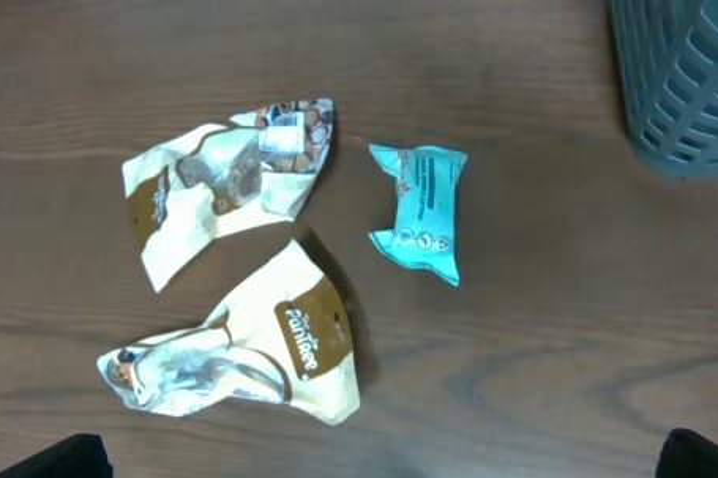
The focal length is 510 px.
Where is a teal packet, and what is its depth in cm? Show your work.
Position in the image: (418, 243)
Edge pixels: (410, 269), (418, 147)
Size in the image = sqrt((418 - 410)^2 + (269 - 147)^2) = 122 px
Actual size ≈ 10.5 cm
Distance = focal length * actual size / size in the image = 510 * 10.5 / 122 = 43.9 cm
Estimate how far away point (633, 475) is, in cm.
37.6
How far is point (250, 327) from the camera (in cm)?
43.2
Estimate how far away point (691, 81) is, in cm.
30.5
